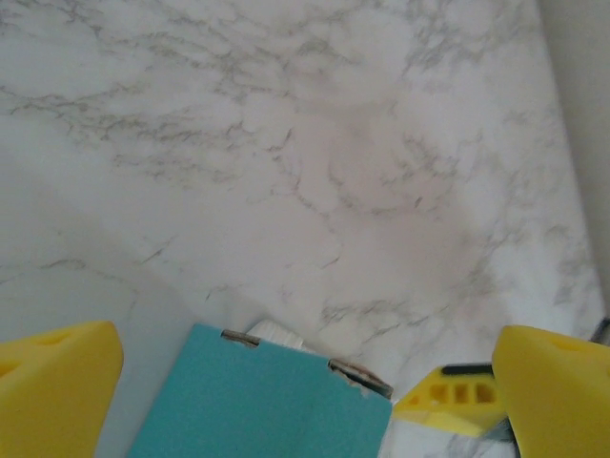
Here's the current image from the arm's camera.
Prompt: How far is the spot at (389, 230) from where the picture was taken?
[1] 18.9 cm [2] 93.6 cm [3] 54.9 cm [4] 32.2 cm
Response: 4

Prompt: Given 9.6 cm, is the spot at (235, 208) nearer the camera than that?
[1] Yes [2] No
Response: 2

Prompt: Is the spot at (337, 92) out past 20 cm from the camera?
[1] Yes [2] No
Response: 1

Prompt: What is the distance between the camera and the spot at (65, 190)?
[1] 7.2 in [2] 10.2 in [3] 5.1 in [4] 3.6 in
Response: 1

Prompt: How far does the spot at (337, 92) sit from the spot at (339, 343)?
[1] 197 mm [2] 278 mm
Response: 1

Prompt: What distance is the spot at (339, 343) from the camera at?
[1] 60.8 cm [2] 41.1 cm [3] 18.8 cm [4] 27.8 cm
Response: 4

